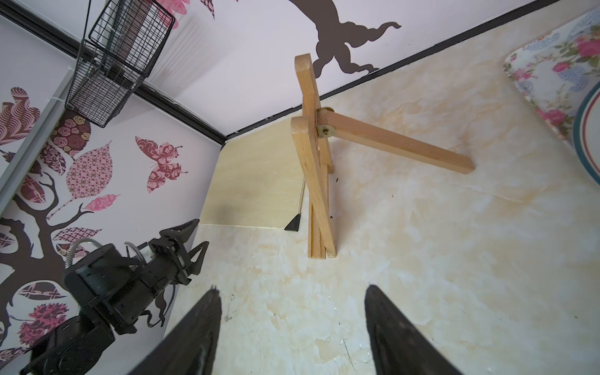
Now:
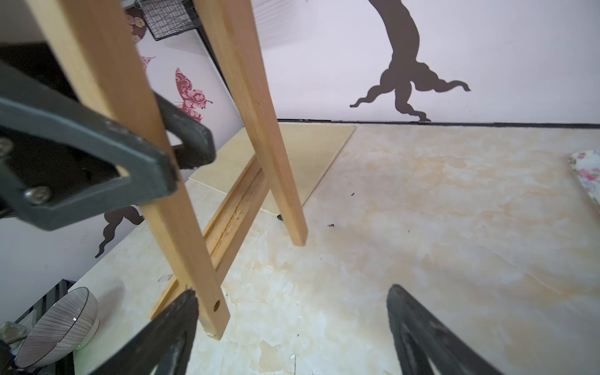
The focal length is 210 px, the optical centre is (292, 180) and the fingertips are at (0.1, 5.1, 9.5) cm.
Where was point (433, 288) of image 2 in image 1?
[427, 240]
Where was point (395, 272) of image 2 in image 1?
[393, 239]
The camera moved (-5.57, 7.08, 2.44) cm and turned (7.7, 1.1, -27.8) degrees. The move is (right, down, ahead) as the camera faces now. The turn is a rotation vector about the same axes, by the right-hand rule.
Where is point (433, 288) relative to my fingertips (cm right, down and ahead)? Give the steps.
Match in image 1: (427, 240)
Lens distortion: small
Without the rotation = (427, 240) rotated by (-7.7, -1.1, 27.8) degrees = (378, 330)
Shift in x = 378 − 433 = -55 px
Pixels from centre = 378 − 292 = 86 px
Depth = (focal length × move right − pixels from centre × move ahead) / shift = (210 × (-5.57) − 86 × 2.44) / (-55) = (-1169.7 − 209.84) / (-55) = -1379.54 / (-55) = 25.1 cm
Right of the camera ≈ 16.9 cm
Down from the camera ≈ 12.1 cm
Offset = (right, down, depth) − fingertips = (16.9, 12.1, 25.1) − (0.1, 5.1, 9.5) = (16.8, 7.0, 15.6) cm
Between the fingers? no
